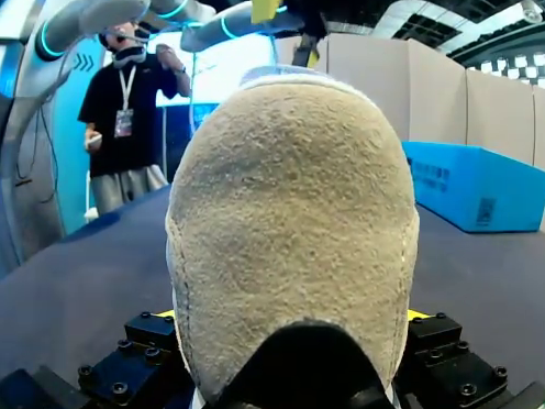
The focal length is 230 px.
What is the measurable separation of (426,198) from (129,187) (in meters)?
1.142

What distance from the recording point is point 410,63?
52.16 inches

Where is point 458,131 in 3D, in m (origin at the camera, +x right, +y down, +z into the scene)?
(1.653, -0.705, 1.515)

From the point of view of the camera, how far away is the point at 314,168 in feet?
0.183

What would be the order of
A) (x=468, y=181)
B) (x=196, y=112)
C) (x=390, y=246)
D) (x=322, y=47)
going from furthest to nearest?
(x=196, y=112), (x=322, y=47), (x=468, y=181), (x=390, y=246)

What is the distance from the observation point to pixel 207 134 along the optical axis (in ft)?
0.197

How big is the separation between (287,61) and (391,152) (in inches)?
80.90

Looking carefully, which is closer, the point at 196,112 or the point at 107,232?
the point at 107,232

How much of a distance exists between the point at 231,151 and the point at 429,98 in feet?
6.676

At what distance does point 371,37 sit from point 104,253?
2.121 m

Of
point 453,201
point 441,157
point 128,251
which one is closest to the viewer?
point 128,251

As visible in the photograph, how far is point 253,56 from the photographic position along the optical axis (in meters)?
1.597

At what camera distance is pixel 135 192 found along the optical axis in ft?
3.183

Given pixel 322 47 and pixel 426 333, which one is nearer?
pixel 426 333

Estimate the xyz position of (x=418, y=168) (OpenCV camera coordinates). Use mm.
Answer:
(327, -87, 447)

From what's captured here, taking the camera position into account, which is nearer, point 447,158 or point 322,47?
point 447,158

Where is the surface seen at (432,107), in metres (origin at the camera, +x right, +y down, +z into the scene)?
(1.269, -0.825, 1.432)

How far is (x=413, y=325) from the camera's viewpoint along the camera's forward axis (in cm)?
6.7

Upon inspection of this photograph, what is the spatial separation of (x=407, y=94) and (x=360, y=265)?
1922 millimetres

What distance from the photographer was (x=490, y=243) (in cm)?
22.9

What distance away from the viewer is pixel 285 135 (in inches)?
2.17

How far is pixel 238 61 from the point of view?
158.5 centimetres

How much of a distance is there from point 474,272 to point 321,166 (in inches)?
9.73
